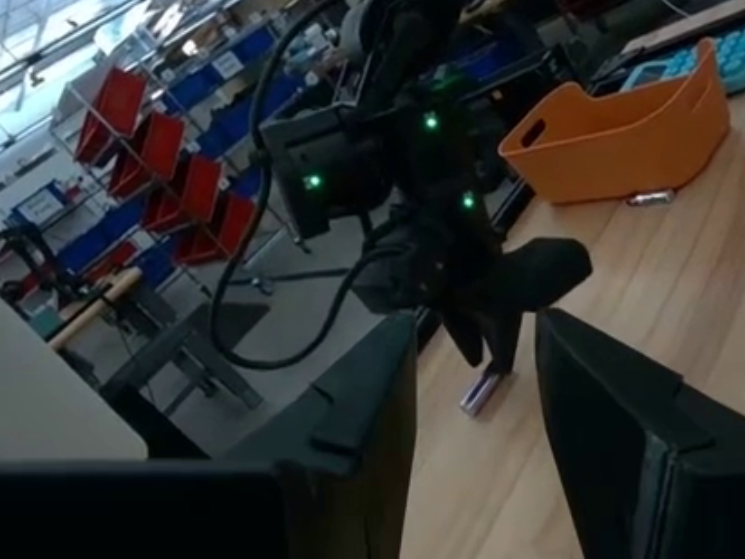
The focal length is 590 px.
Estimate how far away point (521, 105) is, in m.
2.598
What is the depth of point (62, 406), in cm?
26.7
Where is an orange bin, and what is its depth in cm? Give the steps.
Location: (615, 145)
Opposite edges: (516, 169), (728, 102)
Apparent span = √((728 − 516)² + (169 − 102)²) = 222 px
Physical span ≈ 20.1 cm
Depth = focal length × physical span ÷ apparent span = 590 × 20.1 ÷ 222 = 53.4 cm
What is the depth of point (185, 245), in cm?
378.1
